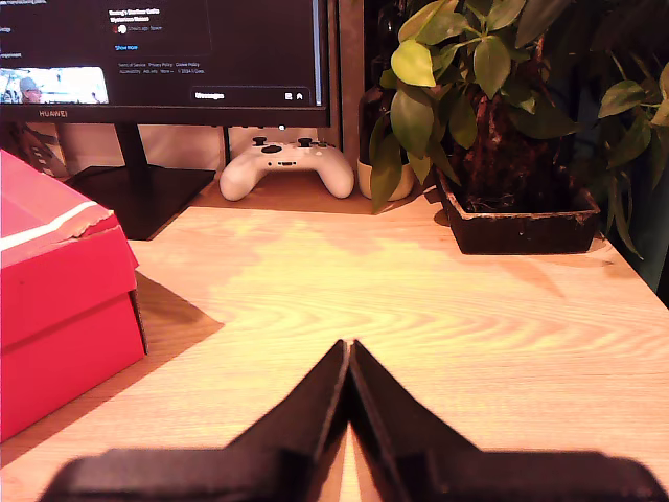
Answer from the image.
<question>Work out how far point (159, 224) is from the camera's viewpoint.
[A] 66 millimeters
[B] 130 millimeters
[C] 506 millimeters
[D] 256 millimeters</question>
<answer>[C]</answer>
<question>I'd like to know which is nearer the camera: the black planter located at (523, 220) or the white game controller located at (291, 165).
[A] the white game controller
[B] the black planter</question>
<answer>[B]</answer>
<question>Distance of the black planter located at (523, 220) relative to the white game controller located at (291, 165)?
[A] 281 millimeters
[B] 2466 millimeters
[C] 580 millimeters
[D] 1196 millimeters</question>
<answer>[A]</answer>
<question>Estimate the camera's range to point (21, 100).
[A] 475 millimeters
[B] 995 millimeters
[C] 2085 millimeters</question>
<answer>[A]</answer>
<question>Give me the range from the camera to point (106, 429).
[A] 284 millimeters
[B] 196 millimeters
[C] 134 millimeters</question>
<answer>[A]</answer>
<question>Give an estimate of the distance between point (166, 250) and point (138, 220).
[A] 39 millimeters
[B] 74 millimeters</question>
<answer>[B]</answer>
<question>Point (468, 26) and point (166, 250): which of them is farther from the lens?
[A] point (166, 250)
[B] point (468, 26)</question>
<answer>[A]</answer>
<question>Depth to point (458, 195), please.
[A] 485 millimeters
[B] 311 millimeters
[C] 756 millimeters</question>
<answer>[A]</answer>
